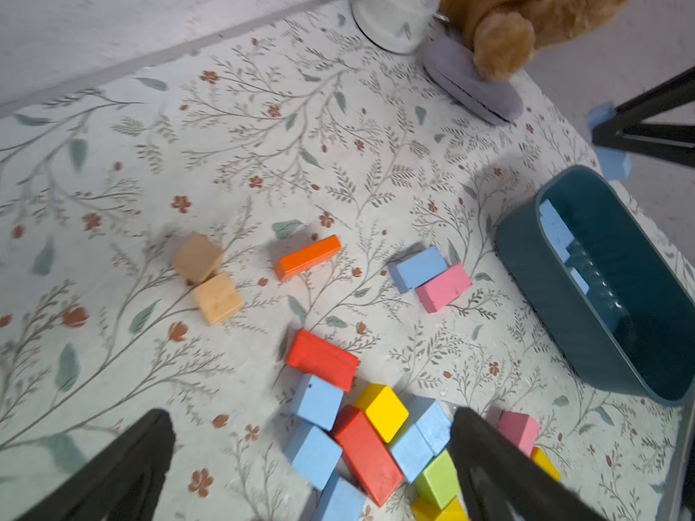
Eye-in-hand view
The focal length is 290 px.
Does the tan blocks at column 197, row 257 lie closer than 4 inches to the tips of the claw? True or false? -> false
